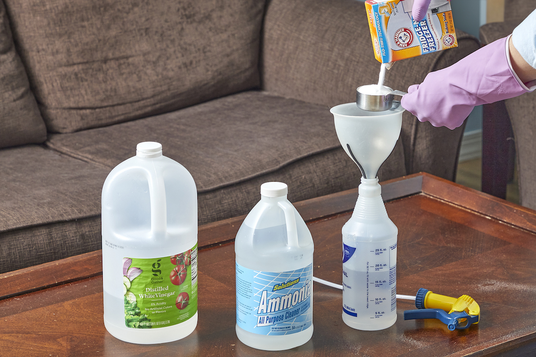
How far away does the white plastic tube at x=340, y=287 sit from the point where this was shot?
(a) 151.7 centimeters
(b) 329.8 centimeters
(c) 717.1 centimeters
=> (a)
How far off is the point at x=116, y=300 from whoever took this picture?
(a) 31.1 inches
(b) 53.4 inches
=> (b)
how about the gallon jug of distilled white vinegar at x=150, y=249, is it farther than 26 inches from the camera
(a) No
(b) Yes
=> (b)
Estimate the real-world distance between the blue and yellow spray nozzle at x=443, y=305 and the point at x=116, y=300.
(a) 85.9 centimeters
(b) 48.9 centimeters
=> (b)
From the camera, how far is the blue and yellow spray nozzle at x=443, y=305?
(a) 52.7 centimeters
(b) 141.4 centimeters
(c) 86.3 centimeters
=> (b)
